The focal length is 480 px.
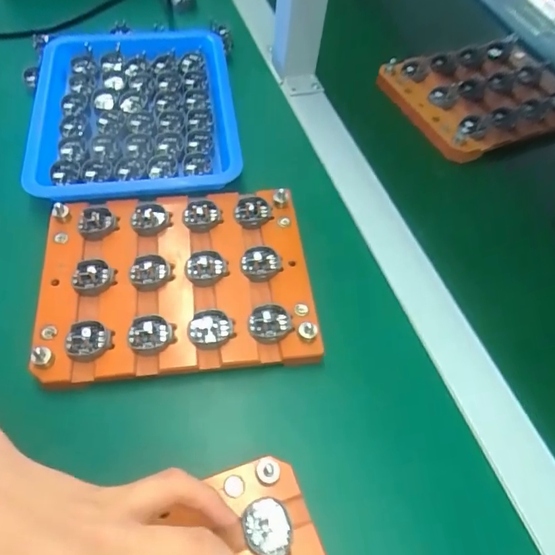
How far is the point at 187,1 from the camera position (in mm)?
585

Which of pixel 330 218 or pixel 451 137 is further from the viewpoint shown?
pixel 451 137

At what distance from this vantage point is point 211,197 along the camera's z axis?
1.265 ft

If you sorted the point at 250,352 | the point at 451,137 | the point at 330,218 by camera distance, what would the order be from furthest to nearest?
the point at 451,137 > the point at 330,218 > the point at 250,352

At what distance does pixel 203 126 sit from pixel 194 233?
0.125 metres

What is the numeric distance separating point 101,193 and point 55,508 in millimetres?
244

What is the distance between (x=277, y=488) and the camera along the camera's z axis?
0.896ft

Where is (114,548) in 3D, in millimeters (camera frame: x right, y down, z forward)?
(-66, 110, 194)

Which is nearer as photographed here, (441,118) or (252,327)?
(252,327)

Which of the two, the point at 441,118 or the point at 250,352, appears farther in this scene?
the point at 441,118

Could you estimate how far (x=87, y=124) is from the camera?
0.433 m

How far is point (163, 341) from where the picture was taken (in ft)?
1.035

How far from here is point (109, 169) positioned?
1.311ft

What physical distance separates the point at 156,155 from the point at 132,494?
11.27 inches

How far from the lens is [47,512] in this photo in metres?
0.194

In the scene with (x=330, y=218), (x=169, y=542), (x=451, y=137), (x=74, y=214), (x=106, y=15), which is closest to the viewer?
(x=169, y=542)

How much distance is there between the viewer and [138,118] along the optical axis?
1.430ft

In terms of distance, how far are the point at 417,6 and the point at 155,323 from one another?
0.592m

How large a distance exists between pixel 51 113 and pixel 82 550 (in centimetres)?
37.3

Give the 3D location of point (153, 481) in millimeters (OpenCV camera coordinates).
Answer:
(-58, 95, 222)

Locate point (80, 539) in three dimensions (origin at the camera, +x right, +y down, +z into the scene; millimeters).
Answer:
(-79, 104, 189)

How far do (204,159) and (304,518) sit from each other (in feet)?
0.950

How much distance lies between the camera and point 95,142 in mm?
425
